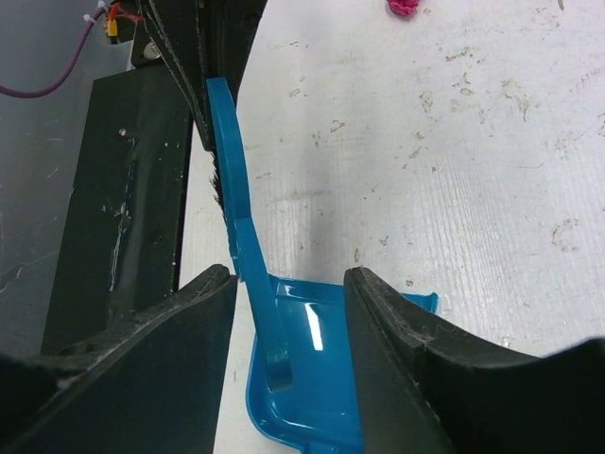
I'm trying to figure out if pixel (135, 356) or pixel (79, 100) is closer to the camera. Which?
The closer one is pixel (135, 356).
Which is at a greater distance from the camera, pixel (427, 357) or pixel (80, 310)?
It would be pixel (80, 310).
Please verify whether the lens is less than 30 centimeters from pixel (18, 254). Yes or no?
no
What's the camera depth reading for pixel (553, 96)?
Its depth is about 32.4 centimeters.
From this vantage point, how far off is pixel (36, 176)?
That's 45.3 centimeters.
